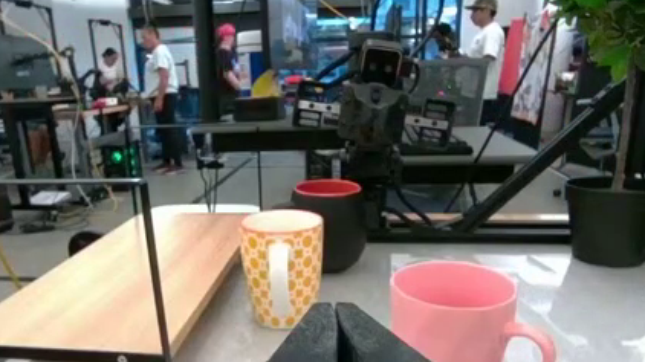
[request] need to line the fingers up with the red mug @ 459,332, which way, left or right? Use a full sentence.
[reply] To bring the tool in line with the red mug @ 459,332, nudge it right.
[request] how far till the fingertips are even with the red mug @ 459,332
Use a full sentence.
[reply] For the fingertips to be even with the red mug @ 459,332, the arm must advance 0.196 m.
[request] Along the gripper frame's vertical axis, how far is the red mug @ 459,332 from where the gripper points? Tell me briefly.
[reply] Go 0.111 m down.
